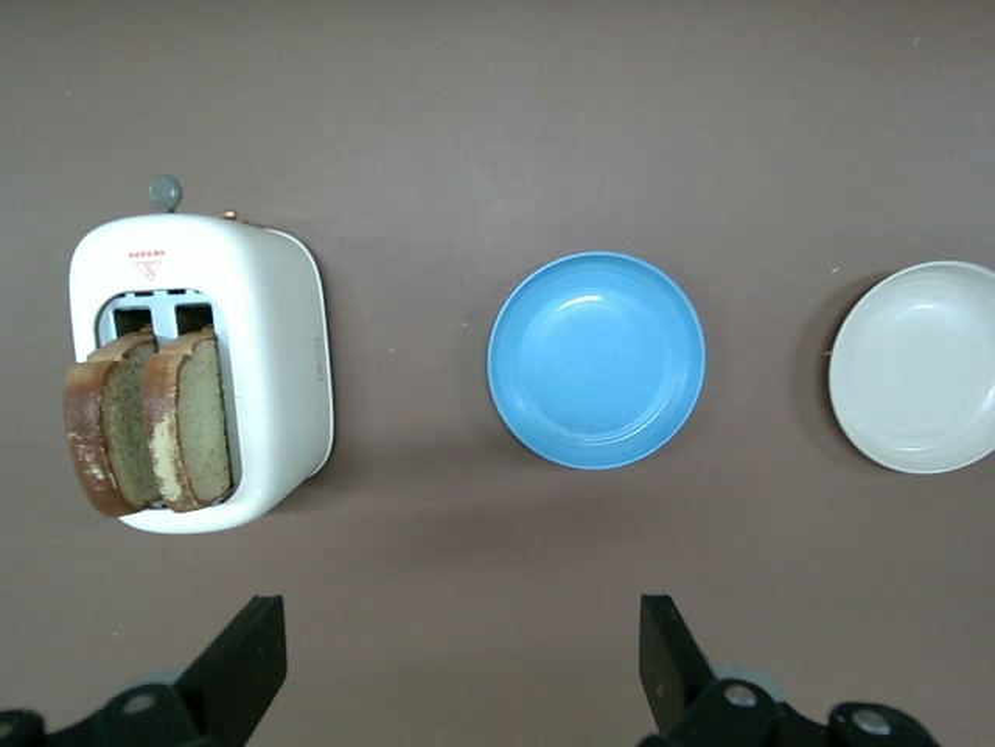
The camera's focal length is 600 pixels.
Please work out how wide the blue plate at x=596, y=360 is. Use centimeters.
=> roughly 20.1cm
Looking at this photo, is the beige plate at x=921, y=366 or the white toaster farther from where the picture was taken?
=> the beige plate
